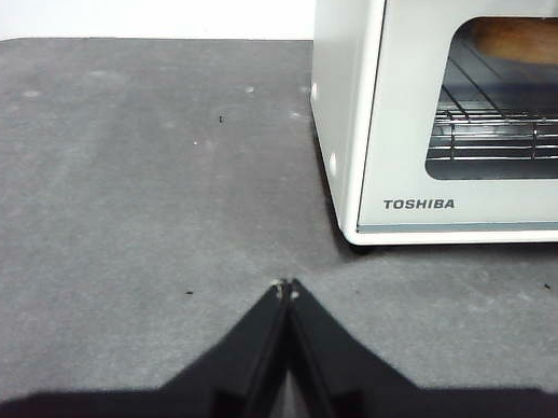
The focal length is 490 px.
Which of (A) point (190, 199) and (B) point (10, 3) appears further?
(B) point (10, 3)

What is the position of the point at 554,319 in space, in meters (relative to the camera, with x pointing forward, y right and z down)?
(0.270, 0.152, 0.061)

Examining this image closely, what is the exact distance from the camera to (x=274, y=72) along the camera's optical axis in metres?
0.584

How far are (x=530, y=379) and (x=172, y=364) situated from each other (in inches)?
6.89

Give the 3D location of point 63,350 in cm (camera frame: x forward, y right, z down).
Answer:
(25.1, -10.8, 7.1)

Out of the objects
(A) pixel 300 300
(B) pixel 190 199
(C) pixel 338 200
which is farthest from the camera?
(B) pixel 190 199

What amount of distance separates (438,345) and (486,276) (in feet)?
0.220

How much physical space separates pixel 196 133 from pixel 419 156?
0.247 metres

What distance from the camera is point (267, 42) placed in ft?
2.232

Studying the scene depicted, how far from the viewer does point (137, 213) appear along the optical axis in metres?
0.347

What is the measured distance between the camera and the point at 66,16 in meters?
0.676

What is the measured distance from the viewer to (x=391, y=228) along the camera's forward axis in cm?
28.5

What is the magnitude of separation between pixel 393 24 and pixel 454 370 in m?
0.169

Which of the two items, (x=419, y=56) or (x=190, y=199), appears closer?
(x=419, y=56)

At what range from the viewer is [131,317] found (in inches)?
10.61

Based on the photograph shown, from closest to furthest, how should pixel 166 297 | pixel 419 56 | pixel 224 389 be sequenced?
pixel 224 389
pixel 419 56
pixel 166 297

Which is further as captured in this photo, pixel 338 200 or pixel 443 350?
pixel 338 200

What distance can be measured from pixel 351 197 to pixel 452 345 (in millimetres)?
94

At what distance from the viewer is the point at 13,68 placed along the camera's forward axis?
1.910 ft

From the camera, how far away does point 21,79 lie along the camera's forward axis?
556 mm

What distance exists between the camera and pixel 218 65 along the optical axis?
603mm

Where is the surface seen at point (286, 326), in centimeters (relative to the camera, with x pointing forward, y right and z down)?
(10.9, 0.2, 2.6)

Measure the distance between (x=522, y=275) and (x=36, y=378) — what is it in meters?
0.274
